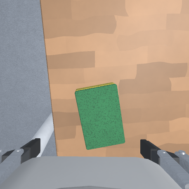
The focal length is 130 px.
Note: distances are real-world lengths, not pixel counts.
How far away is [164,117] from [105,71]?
0.142m

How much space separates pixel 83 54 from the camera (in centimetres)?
21.5

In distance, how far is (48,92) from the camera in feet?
3.637

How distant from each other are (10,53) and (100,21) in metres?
1.092

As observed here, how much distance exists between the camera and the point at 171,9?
0.688 feet

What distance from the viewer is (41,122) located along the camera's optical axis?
1.161 metres

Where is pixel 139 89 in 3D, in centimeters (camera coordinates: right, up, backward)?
(8.0, 0.9, -23.5)

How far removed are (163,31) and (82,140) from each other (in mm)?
239

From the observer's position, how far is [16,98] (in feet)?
3.610

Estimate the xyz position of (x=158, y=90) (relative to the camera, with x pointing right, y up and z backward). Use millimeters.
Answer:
(116, 7, -238)

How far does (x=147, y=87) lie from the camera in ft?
0.772

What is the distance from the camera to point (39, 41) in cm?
101.5

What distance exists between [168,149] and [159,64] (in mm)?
168

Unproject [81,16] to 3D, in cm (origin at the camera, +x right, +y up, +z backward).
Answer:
(-2.1, 12.5, -20.2)

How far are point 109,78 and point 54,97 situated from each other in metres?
0.104

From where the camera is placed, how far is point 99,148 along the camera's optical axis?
255 millimetres

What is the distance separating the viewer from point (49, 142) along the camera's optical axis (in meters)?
1.208
